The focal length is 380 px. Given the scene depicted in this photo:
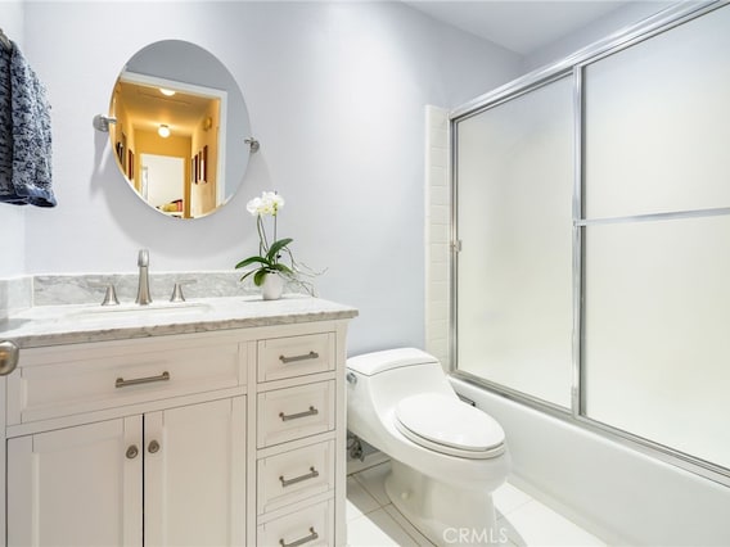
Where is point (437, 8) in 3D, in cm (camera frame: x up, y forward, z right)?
(143, 207, 39)

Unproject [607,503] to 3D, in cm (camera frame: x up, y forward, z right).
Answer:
(-88, 147, 92)

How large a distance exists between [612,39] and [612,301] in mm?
1039

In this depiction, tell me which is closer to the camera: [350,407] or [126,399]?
[126,399]

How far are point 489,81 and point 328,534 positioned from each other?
2508 millimetres

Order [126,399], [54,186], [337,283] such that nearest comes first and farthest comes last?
1. [126,399]
2. [54,186]
3. [337,283]

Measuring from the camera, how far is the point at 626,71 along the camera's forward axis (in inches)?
60.6

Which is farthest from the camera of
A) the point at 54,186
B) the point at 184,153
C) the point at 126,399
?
the point at 184,153

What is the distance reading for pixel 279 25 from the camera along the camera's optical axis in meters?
1.66

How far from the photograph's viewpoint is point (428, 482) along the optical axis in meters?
1.49

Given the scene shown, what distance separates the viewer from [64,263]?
1284 millimetres

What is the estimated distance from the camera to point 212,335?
3.38ft

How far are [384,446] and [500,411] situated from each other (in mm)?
714

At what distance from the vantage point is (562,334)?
1761 mm

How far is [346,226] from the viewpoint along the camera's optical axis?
6.05ft

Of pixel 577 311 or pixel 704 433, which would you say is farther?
pixel 577 311

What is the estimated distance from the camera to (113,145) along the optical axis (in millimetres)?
1348

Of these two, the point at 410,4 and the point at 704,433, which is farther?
the point at 410,4

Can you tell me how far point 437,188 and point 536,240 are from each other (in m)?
0.61

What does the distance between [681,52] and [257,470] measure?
204 centimetres

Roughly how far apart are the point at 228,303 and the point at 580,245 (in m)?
1.48

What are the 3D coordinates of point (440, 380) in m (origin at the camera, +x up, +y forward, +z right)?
(-0.51, 1.82, 0.36)

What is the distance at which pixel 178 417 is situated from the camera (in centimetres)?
99
